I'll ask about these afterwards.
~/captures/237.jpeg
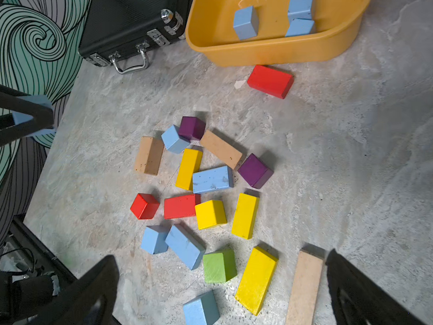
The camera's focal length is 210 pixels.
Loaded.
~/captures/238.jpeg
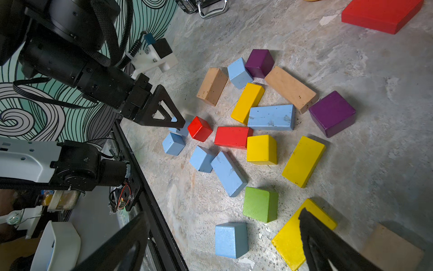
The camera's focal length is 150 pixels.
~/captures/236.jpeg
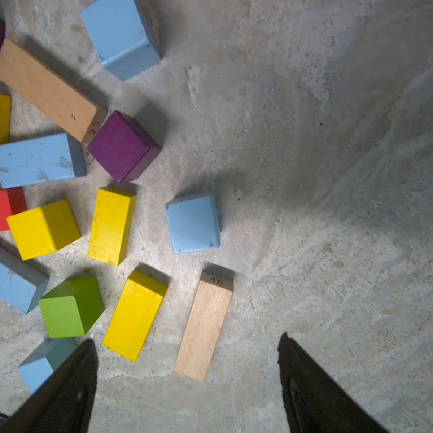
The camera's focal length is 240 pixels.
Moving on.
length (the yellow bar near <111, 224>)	5.2 centimetres
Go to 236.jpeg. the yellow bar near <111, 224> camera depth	17.5 centimetres
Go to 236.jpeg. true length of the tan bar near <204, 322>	8.5 centimetres
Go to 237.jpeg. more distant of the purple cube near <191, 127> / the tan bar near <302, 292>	the purple cube
